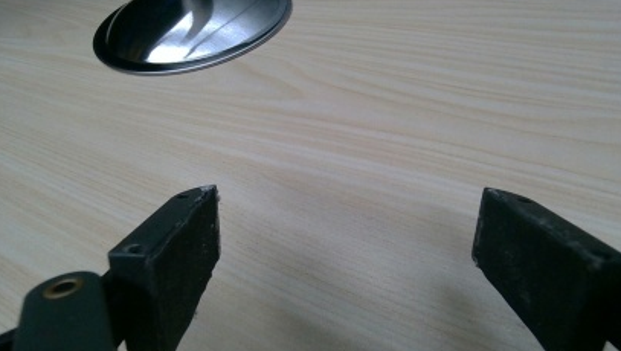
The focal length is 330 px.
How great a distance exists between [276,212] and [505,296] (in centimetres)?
8.5

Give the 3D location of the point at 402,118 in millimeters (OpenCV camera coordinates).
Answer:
(45, -28, 163)

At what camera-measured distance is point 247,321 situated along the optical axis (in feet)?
0.369

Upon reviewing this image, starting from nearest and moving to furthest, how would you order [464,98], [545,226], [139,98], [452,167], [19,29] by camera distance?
1. [545,226]
2. [452,167]
3. [464,98]
4. [139,98]
5. [19,29]

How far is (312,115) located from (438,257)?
3.64 inches

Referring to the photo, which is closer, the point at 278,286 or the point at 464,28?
the point at 278,286

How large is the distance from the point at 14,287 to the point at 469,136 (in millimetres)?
199

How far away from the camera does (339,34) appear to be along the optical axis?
0.217m

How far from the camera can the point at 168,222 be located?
0.067 metres

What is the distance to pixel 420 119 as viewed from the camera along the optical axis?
161mm

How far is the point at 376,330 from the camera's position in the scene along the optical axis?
0.106 metres

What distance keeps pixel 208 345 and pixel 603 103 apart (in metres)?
0.199

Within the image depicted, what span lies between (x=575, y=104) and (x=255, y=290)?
168mm

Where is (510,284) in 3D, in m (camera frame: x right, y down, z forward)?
(0.048, 0.026, 0.078)

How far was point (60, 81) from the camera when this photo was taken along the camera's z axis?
0.218 m

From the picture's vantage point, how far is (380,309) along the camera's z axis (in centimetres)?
11.0

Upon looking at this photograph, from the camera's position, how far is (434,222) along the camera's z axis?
127 mm

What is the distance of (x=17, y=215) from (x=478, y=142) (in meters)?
0.212

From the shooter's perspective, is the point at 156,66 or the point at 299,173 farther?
the point at 156,66

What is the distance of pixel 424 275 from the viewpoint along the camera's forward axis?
115mm

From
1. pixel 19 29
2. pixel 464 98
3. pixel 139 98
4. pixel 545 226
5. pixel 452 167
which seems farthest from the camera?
pixel 19 29

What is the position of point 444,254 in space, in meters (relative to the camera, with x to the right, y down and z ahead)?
(0.049, 0.028, 0.119)

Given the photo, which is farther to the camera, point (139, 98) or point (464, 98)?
point (139, 98)
